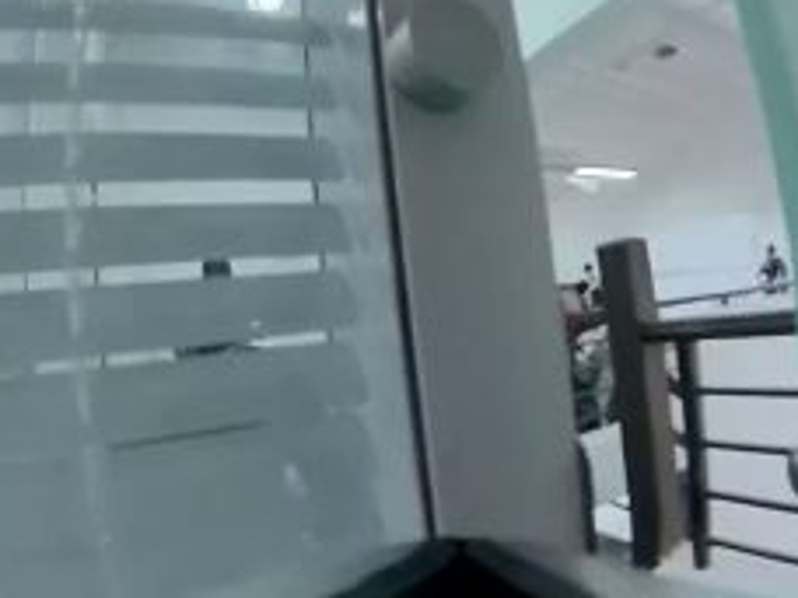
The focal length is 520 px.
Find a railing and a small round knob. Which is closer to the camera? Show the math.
Railing: at (638, 410), depth ≈ 163.7 cm
Small round knob: at (439, 50), depth ≈ 12.4 cm
Comparison: 12.4 < 163.7
Closer: small round knob
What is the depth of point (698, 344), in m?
1.539
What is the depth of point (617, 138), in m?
4.551
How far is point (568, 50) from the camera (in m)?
1.964
